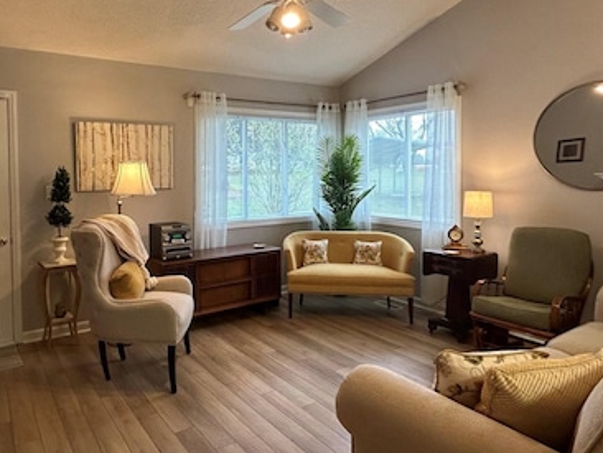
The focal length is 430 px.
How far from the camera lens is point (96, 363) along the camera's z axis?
3.00 m

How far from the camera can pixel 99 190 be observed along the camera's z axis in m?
3.52

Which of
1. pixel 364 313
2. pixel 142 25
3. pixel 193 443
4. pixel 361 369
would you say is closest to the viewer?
pixel 361 369

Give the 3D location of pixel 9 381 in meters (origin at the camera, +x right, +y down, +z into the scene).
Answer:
(-1.96, 1.03, 2.67)

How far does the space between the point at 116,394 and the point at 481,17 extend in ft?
13.7

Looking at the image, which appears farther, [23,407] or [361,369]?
[23,407]

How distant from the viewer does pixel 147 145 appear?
3767 mm

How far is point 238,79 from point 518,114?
256cm

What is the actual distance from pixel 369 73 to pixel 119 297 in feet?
12.0

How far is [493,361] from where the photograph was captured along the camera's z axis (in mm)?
1598

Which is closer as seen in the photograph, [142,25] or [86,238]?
[86,238]

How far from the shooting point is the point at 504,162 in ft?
13.3

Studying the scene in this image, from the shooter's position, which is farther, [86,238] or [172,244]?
[172,244]

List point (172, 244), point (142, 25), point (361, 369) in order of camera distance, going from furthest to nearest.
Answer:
1. point (172, 244)
2. point (142, 25)
3. point (361, 369)

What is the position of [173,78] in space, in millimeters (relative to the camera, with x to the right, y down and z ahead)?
(-1255, -1447, 3909)

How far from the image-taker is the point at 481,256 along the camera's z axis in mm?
3959

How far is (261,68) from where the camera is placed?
14.4ft

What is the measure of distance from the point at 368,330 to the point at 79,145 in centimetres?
298

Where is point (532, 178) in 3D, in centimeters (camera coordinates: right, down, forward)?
(182, -42, 390)

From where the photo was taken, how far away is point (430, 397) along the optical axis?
4.91 ft

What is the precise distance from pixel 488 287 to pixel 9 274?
3.85m

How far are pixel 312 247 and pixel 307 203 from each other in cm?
87

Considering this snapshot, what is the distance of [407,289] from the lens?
13.6 feet
